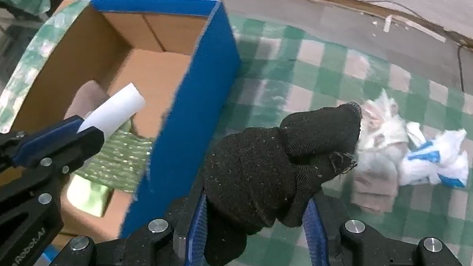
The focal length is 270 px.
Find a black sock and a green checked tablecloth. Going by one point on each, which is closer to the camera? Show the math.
Black sock: at (276, 161), depth ≈ 10.1 cm
Green checked tablecloth: at (419, 211), depth ≈ 25.9 cm
Depths: 10.1 < 25.9
Closer to the camera: black sock
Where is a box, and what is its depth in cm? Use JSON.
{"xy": [197, 69], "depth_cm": 24.3}
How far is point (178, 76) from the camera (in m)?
0.37
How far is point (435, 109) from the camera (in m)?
0.29
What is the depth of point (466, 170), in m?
0.24
